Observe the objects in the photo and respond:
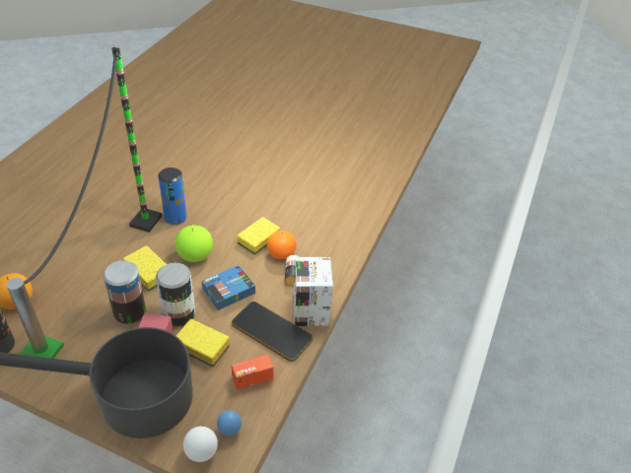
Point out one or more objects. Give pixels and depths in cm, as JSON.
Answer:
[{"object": "phone", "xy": [272, 331], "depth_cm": 126.7}, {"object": "sponge", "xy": [203, 342], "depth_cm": 121.2}, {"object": "box", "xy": [252, 371], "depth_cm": 116.0}]

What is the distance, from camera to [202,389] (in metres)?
1.17

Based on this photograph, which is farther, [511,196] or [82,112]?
[511,196]

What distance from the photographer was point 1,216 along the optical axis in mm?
1477

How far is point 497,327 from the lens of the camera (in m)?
2.09

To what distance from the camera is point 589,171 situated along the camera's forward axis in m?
2.72

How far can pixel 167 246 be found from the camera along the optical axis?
4.700ft

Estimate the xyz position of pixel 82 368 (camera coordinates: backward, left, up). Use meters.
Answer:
(-1.078, 0.398, -0.225)

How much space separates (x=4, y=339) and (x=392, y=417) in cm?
108.5

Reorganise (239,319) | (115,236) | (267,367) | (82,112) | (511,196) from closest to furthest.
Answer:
(267,367), (239,319), (115,236), (82,112), (511,196)

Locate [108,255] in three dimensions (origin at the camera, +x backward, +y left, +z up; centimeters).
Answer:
(-140.3, 45.8, -4.3)

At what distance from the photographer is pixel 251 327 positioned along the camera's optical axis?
127.1 cm

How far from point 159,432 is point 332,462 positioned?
754 millimetres

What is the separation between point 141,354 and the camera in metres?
1.19

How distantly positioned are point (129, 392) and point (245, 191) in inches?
23.97

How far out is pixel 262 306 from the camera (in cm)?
131.1

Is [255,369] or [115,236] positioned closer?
[255,369]

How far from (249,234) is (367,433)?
719 mm
